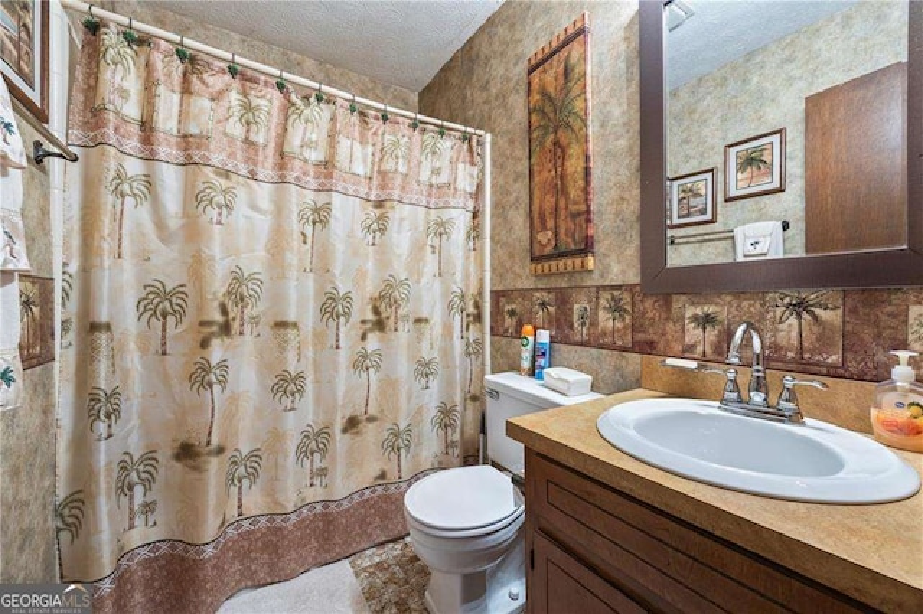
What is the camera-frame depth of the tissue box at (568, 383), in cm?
125.7
